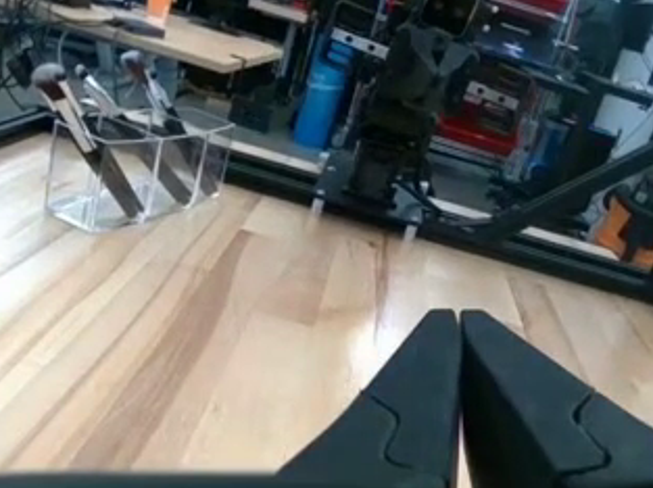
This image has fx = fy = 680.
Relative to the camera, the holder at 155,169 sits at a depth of 60.2 cm.
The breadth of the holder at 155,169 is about 9.6 cm.
